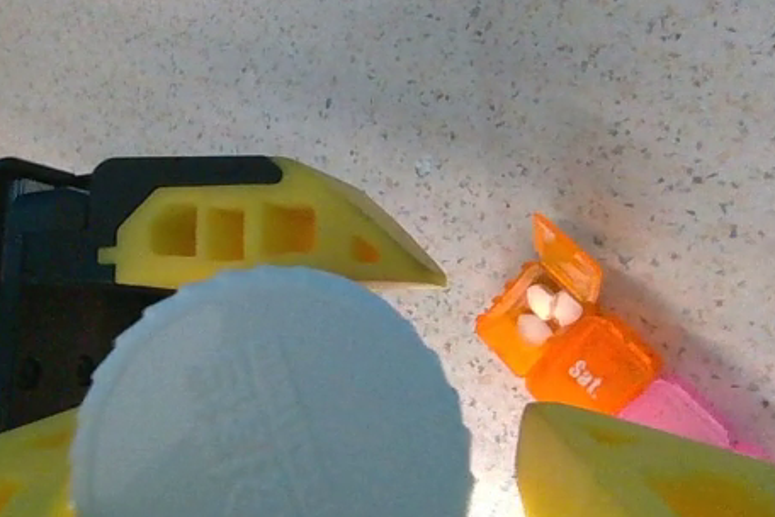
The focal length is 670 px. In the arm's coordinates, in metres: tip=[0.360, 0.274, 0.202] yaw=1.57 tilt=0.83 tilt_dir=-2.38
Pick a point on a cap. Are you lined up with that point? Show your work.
Cap: pixel (272, 431)
Going straight down, the gripper lands at: (627, 330)
Gap right in the image: about 0.014 m, after correcting for the viewing angle (in raw pixels, the point is left of the landing spot)
Gap up in the image: about 0.008 m, after correcting for the viewing angle (in raw pixels, the point is below the landing spot)
Image right, in the arm's axes = (cos(yaw), sin(yaw)) = (cos(1.57), sin(1.57)) = (0.001, 1.000)
Image up, in the arm's axes = (-sin(yaw), cos(yaw)) = (-1.000, 0.001)
Move = gap right * image right + gap up * image up = 0.014 * (0.001, 1.000) + 0.008 * (-1.000, 0.001) = (-0.008, 0.014) m
Target = tip + move = (0.360, 0.274) + (-0.008, 0.014) = (0.352, 0.288) m
Length of the move = sqrt((-0.008)^2 + 0.014^2) = 0.016 m
Lined up (within 0.02 m)? 0.016 < 0.02, so yes
